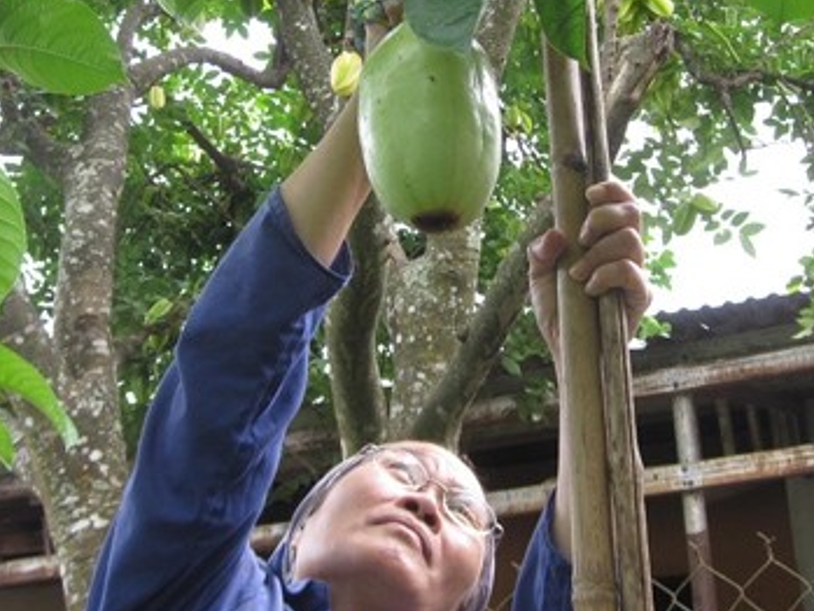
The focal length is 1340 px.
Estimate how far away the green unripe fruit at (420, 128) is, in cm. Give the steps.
Edges: (407, 25), (407, 226)
True span ≈ 9.3 cm
Apparent span = 226 - 25 = 201 px
Distance = focal length * true span / apparent span = 1340 * 9.3 / 201 = 62.0 cm
